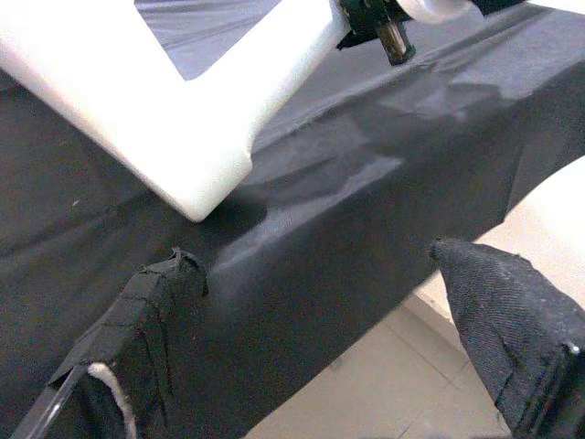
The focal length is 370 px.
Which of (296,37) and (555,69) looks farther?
(555,69)

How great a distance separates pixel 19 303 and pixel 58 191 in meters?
0.074

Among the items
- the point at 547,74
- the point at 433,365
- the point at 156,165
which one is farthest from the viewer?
the point at 433,365

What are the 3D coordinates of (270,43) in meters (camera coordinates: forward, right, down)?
(0.209, -0.014, -0.099)

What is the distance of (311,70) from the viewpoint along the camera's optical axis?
22.2 centimetres

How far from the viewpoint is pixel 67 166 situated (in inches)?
9.24

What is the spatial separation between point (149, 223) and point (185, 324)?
13.4 centimetres

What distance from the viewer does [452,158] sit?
0.261m

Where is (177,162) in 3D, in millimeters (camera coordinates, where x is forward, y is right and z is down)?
(185, -58, -28)

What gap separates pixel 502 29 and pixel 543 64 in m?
0.066

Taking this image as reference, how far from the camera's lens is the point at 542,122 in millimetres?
315

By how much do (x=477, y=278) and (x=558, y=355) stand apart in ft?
0.082

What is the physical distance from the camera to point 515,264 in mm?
78

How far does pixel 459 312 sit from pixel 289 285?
0.422ft

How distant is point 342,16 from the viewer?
8.69 inches

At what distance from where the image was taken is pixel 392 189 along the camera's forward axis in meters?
0.236

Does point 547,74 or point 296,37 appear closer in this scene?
point 296,37

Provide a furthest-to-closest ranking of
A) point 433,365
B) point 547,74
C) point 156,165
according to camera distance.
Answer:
point 433,365
point 547,74
point 156,165

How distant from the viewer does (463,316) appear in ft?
0.284

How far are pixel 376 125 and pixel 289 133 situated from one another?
0.201ft

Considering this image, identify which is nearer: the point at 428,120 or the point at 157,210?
the point at 157,210

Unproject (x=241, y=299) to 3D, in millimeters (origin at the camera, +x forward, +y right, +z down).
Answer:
(194, -28, 42)

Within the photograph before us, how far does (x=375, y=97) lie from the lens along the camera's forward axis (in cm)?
28.4
